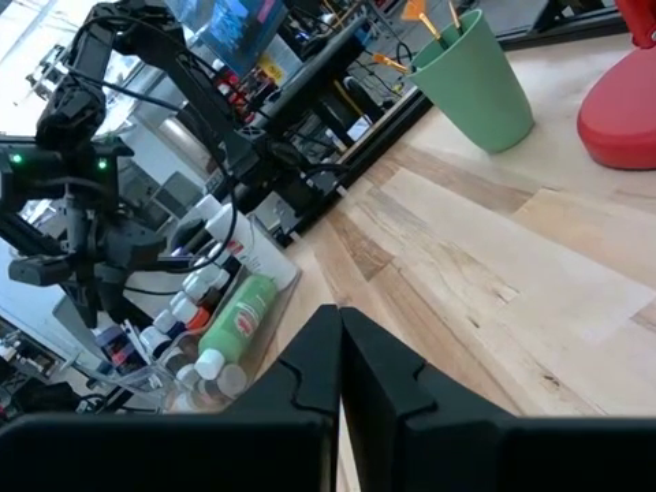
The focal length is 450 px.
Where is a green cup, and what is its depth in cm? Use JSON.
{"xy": [463, 75], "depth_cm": 40.7}
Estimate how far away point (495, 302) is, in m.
0.322
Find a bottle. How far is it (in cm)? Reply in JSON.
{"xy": [226, 339], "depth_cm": 53.6}
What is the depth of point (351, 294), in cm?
48.5
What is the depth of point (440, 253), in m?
0.416
